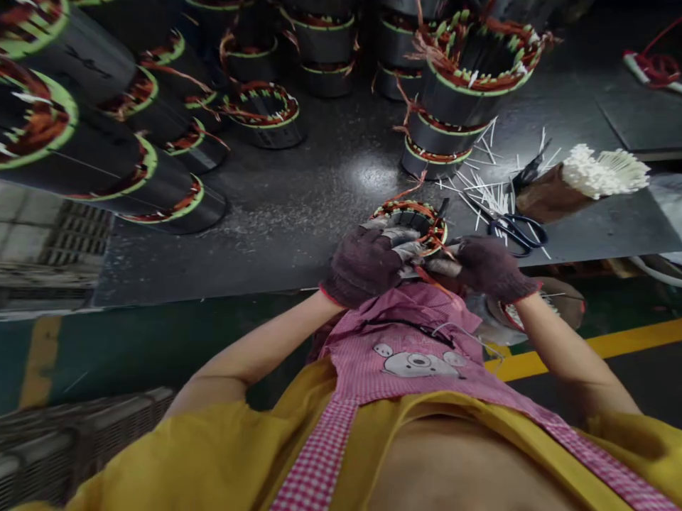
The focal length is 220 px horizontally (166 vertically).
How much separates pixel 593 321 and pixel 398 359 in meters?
1.250

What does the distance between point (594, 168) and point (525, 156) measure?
21.5 cm

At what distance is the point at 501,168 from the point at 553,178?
14.0 cm

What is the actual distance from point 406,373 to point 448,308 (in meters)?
0.257

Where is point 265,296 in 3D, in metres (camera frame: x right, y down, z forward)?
(-0.361, 0.272, 1.221)

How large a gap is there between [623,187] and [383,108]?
0.477m

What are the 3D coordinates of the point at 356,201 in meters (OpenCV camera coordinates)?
(0.031, -0.132, 0.408)

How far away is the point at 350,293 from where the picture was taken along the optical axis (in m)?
0.280

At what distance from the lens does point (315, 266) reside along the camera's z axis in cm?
37.7

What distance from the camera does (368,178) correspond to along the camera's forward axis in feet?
1.385

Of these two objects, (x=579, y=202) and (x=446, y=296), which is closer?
(x=579, y=202)

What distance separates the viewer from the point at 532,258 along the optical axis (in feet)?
1.073

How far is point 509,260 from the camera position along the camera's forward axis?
25.3 centimetres

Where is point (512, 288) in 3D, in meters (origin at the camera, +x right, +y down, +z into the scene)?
(0.210, 0.055, 0.237)

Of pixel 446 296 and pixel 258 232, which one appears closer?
pixel 258 232

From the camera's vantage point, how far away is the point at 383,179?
419mm

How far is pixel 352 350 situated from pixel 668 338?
1774 millimetres

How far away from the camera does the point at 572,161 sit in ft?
0.777

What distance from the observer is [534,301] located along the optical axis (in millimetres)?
245

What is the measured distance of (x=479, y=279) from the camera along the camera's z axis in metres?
0.254
